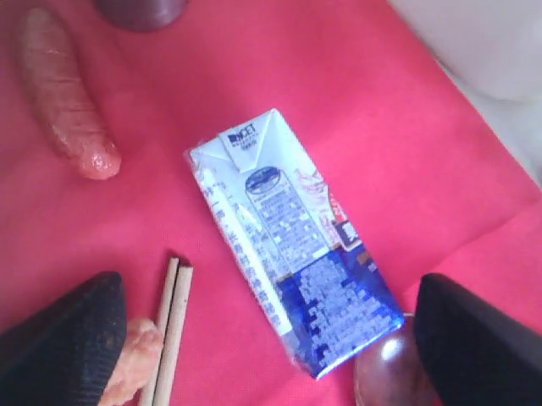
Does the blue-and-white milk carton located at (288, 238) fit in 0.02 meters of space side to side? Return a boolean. False
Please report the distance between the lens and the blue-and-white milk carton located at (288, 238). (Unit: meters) 0.165 meters
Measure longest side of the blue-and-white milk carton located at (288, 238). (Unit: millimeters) 103 millimeters
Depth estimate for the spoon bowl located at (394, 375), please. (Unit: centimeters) 19.3 centimeters
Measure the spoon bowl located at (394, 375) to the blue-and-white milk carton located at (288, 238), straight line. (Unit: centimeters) 8.7 centimeters
